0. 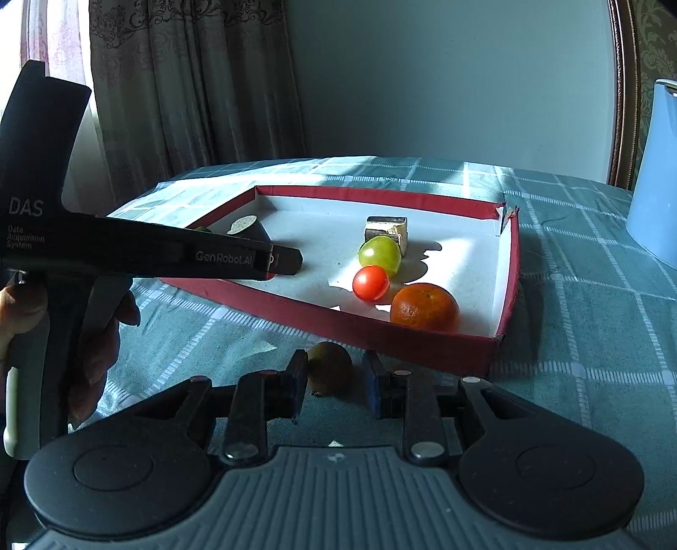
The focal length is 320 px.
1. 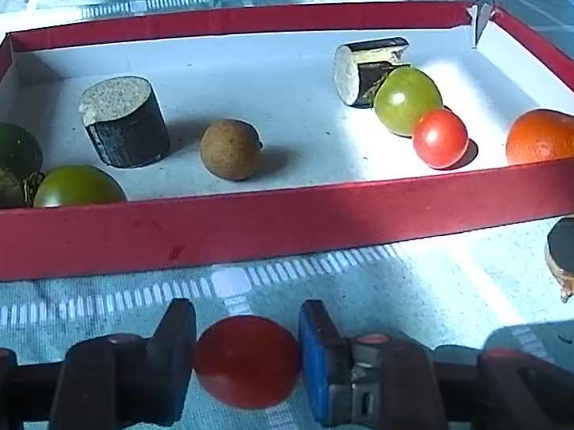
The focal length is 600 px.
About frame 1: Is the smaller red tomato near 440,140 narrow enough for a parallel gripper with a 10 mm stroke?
no

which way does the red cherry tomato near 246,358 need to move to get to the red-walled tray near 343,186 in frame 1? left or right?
right

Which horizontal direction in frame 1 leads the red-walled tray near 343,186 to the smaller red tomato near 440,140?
right

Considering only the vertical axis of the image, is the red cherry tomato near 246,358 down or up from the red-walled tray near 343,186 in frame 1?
down

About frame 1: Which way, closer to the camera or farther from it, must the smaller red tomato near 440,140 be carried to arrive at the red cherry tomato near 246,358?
closer

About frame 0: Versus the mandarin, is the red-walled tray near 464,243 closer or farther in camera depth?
farther

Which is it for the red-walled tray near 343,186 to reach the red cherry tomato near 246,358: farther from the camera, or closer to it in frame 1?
closer

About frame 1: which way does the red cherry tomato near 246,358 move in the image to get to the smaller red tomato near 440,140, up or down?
up

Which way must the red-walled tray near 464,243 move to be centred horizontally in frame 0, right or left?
left

